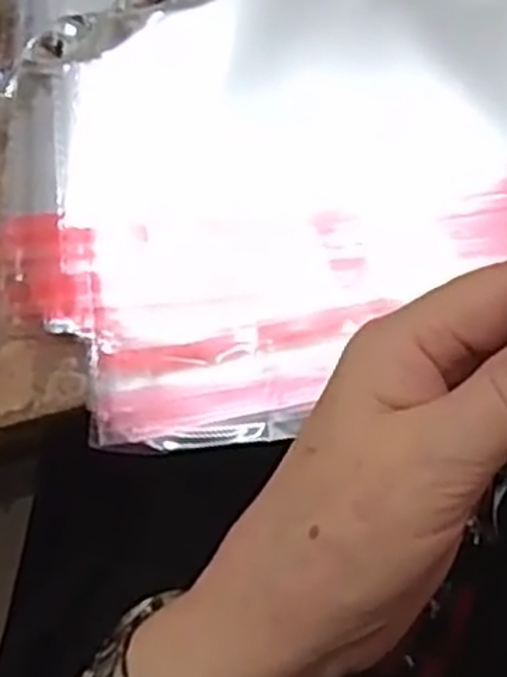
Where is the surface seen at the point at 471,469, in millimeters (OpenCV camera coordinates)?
(53, 32, 224)

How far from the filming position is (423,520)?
0.224 m

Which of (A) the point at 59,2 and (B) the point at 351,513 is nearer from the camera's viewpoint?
(B) the point at 351,513

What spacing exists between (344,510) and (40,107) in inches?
8.20

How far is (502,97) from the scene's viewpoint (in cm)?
33.4

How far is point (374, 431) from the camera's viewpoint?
22.9 cm

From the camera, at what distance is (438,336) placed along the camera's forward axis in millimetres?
241

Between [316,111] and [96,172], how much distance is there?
8.4 centimetres

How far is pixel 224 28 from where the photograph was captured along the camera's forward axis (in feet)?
1.168

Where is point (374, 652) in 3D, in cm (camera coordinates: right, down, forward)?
(3.3, 8.3, 25.3)

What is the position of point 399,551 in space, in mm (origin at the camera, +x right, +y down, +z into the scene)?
(36, 51, 225)

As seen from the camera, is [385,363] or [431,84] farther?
[431,84]

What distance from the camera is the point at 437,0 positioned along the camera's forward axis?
13.78 inches

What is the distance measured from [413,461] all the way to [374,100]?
170 millimetres

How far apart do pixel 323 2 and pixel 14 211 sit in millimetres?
142

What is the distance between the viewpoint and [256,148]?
34.2 centimetres

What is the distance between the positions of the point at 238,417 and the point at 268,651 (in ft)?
0.345

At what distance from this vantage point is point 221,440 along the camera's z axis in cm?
32.0

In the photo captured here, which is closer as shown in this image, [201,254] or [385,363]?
[385,363]

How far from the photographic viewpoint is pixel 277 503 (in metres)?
0.238

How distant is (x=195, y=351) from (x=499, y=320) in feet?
0.406
